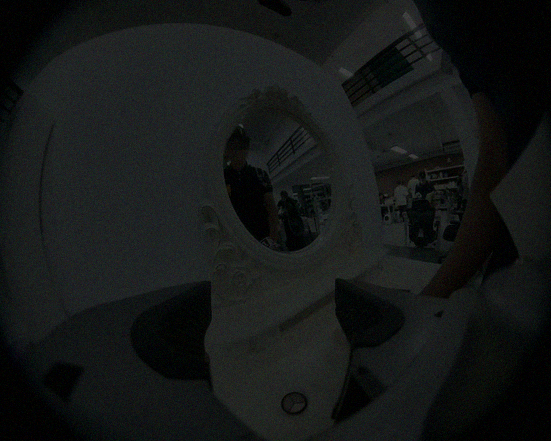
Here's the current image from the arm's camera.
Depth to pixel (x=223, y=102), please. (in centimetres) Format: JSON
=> {"value_cm": 35.5}
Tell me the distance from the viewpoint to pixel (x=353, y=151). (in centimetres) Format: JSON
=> {"value_cm": 62.7}
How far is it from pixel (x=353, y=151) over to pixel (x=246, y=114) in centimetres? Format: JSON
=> {"value_cm": 60.5}
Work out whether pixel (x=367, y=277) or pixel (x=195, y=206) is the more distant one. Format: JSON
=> {"value": "pixel (x=367, y=277)"}
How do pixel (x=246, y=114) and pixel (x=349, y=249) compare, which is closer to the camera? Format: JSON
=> {"value": "pixel (x=246, y=114)"}
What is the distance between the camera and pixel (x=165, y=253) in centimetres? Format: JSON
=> {"value_cm": 31.2}
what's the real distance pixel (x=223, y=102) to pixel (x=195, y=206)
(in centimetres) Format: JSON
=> {"value_cm": 38.3}
